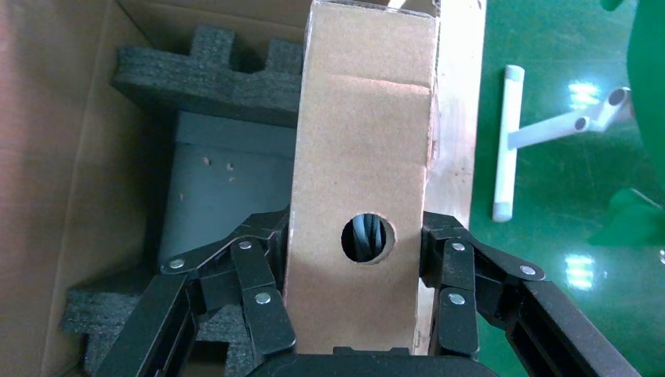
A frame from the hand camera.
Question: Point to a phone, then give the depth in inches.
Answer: Not in this picture

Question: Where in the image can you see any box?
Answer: (361, 140)

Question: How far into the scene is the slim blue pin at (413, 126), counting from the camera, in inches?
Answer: No slim blue pin in view

